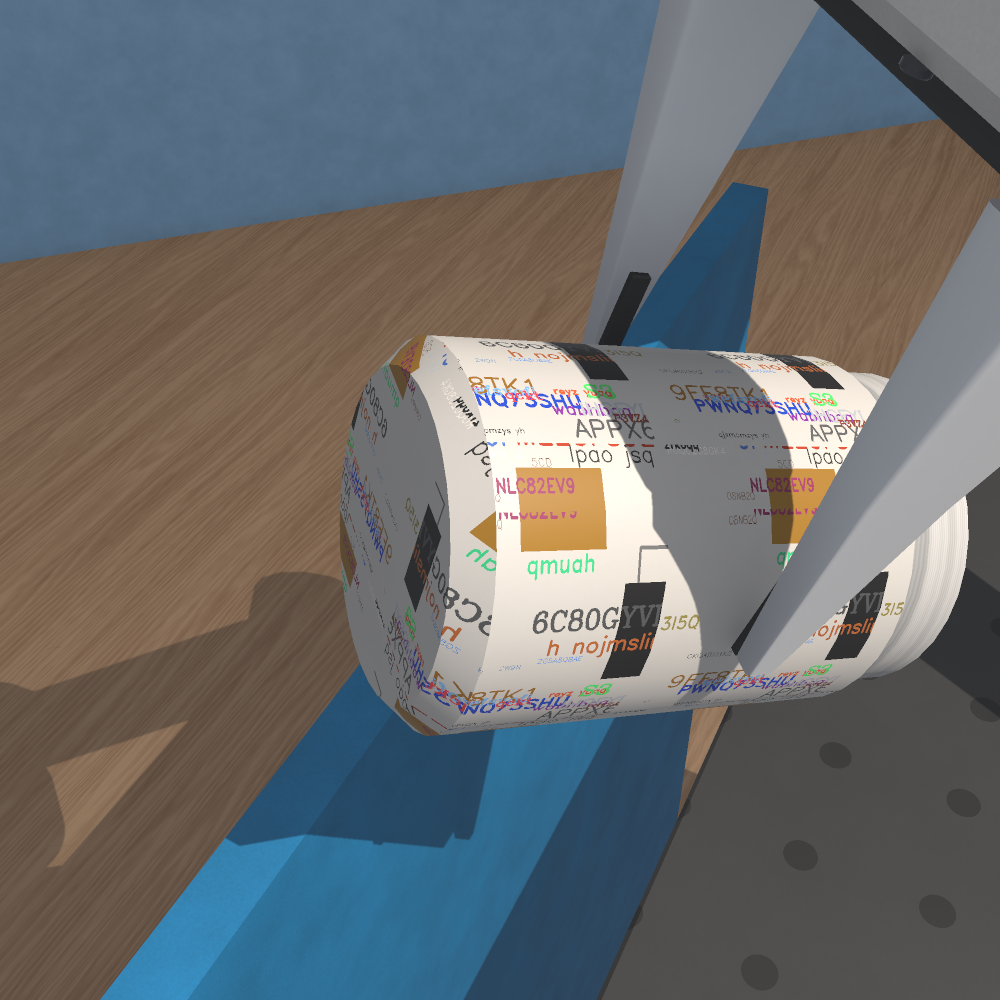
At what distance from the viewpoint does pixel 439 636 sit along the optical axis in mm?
197

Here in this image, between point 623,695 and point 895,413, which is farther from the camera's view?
point 623,695

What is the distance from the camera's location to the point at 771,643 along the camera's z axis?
0.200m

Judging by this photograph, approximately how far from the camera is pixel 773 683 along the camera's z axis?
231 millimetres

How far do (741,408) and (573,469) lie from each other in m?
0.043

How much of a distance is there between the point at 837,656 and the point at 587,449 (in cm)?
7.5

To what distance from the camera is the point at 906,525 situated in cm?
17.9

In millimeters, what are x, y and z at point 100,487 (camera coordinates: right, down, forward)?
(-649, -20, 1821)

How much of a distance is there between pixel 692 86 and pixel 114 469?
1.772 m

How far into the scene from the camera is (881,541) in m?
0.181

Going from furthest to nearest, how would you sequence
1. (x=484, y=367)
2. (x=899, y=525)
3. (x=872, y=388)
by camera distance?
(x=872, y=388)
(x=484, y=367)
(x=899, y=525)

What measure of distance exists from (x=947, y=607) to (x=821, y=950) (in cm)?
22.5

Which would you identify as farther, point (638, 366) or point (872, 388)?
point (872, 388)

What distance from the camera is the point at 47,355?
2110 mm

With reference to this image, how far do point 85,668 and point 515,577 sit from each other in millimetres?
1479

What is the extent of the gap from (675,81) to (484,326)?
194.9cm

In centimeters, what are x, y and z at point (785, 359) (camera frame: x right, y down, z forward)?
(6.2, -3.1, 24.4)

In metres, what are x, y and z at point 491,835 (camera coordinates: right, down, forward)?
(-0.004, 0.146, 0.489)

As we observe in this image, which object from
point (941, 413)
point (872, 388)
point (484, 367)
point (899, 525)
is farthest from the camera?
point (872, 388)

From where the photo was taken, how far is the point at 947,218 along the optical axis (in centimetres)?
241.5

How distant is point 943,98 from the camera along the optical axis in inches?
6.25

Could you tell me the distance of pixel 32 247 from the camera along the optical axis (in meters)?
2.370

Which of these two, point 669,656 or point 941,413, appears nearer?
point 941,413
